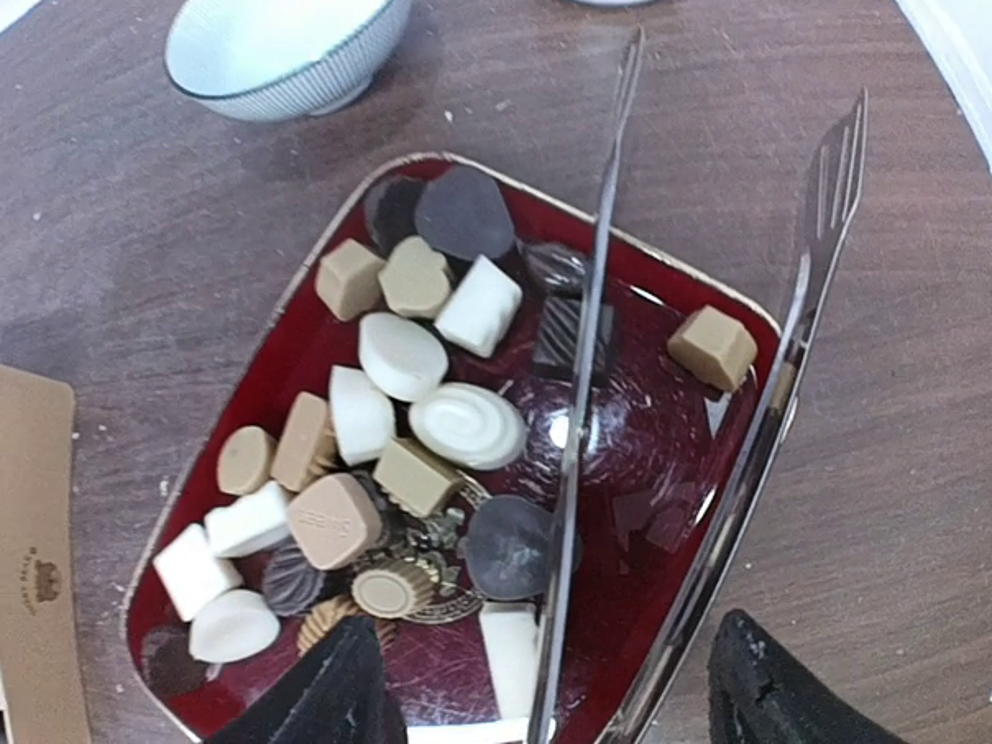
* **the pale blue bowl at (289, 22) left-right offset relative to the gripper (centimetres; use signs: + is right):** -11.8
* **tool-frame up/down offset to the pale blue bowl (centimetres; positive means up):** +14.1
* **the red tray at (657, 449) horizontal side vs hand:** right
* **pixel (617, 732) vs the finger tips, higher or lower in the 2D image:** lower
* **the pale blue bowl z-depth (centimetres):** 21.6
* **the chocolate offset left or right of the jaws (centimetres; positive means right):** -2.1
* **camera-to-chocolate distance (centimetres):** 16.9
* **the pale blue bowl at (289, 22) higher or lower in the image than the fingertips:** higher
